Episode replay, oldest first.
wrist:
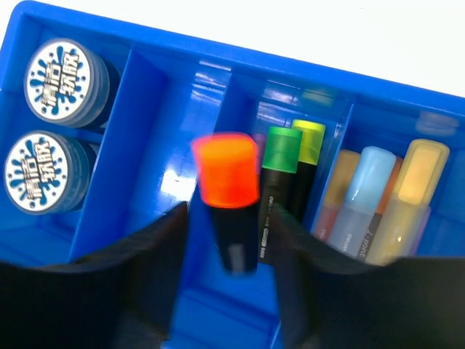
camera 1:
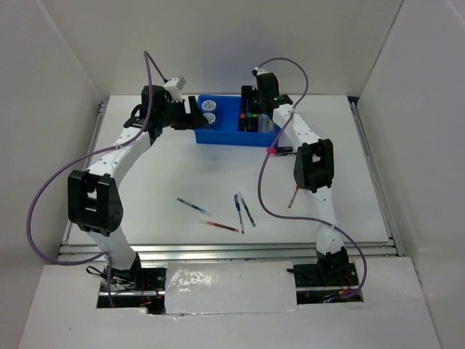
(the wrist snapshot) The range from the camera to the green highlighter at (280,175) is 21.1 cm.
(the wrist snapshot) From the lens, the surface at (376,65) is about 23.0 cm away.
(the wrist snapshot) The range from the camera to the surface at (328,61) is 23.9 cm.
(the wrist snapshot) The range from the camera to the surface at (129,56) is 21.1 cm.
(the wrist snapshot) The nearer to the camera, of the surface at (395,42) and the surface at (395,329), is the surface at (395,329).
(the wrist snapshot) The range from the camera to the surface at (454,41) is 21.8 cm.
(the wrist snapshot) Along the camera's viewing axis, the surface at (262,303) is 24.1 cm out.
